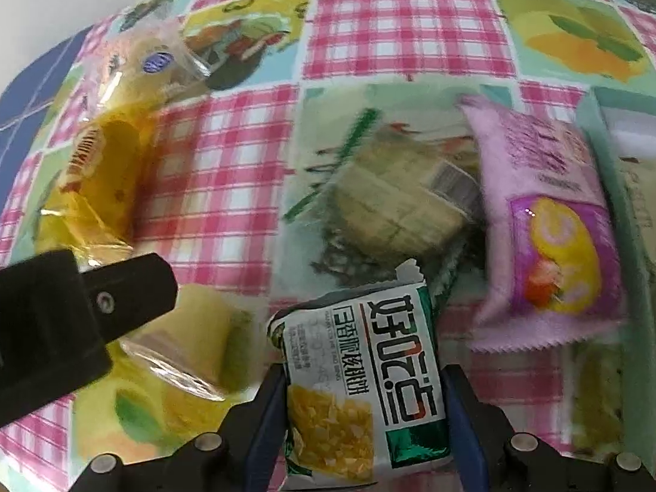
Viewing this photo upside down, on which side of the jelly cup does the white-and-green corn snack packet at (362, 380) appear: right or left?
Left
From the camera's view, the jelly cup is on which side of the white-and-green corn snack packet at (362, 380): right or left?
Left
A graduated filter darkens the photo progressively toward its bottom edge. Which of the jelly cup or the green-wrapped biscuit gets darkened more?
The jelly cup
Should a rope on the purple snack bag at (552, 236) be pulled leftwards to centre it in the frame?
Yes
